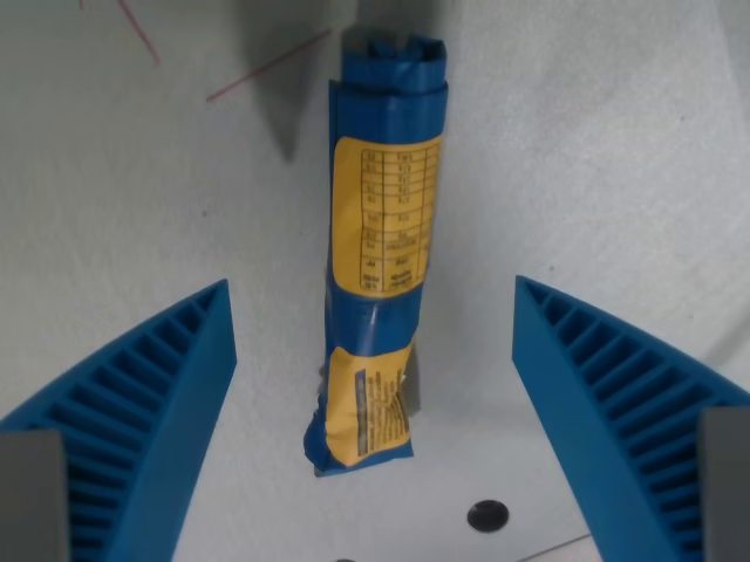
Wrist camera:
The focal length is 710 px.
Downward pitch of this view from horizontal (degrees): 64
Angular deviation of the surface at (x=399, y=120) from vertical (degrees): 87
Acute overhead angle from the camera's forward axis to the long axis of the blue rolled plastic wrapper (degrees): 7
